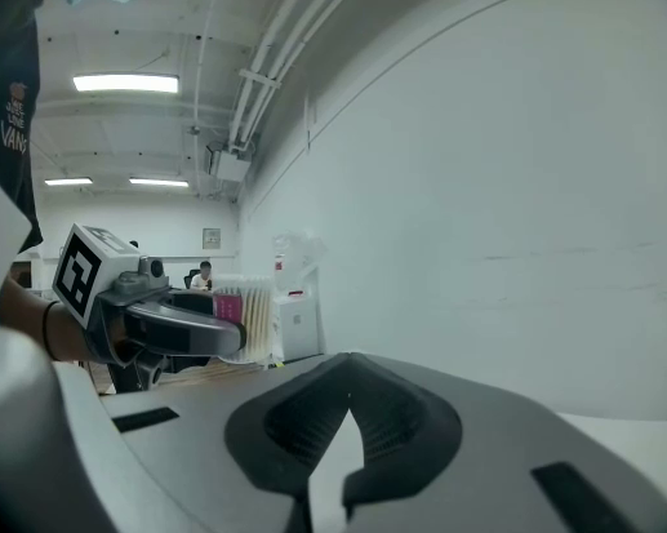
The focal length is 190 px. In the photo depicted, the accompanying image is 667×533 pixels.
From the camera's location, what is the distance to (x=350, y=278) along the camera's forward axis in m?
1.088

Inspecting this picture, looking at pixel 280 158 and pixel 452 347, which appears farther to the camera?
pixel 280 158

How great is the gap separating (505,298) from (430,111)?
30.93 inches

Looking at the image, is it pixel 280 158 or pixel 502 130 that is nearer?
pixel 502 130

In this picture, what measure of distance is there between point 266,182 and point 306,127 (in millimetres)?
1259

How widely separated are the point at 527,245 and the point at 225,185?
510.8 centimetres

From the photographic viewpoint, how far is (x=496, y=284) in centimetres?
48.8

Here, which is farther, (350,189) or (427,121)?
(350,189)

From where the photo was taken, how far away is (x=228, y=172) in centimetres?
301.2

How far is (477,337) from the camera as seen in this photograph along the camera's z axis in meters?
0.533

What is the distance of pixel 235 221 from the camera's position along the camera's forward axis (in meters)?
4.834

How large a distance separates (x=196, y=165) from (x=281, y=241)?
3297 millimetres

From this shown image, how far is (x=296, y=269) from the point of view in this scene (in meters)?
1.371

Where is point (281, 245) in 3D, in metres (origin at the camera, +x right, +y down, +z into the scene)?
(-0.364, -0.143, 1.356)

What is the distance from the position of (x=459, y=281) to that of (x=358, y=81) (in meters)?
1.356

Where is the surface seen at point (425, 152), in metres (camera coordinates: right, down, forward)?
(0.366, -0.465, 0.666)

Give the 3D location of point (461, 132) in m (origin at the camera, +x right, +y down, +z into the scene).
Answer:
(0.457, -0.493, 0.529)

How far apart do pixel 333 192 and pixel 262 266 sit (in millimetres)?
1818

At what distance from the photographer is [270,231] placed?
2.335 metres

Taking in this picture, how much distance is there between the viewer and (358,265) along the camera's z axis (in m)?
1.033

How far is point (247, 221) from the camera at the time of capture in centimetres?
371.7

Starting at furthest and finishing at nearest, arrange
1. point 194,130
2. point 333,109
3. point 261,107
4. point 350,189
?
point 194,130
point 261,107
point 333,109
point 350,189

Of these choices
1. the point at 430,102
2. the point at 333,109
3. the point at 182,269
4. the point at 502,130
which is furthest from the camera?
the point at 182,269
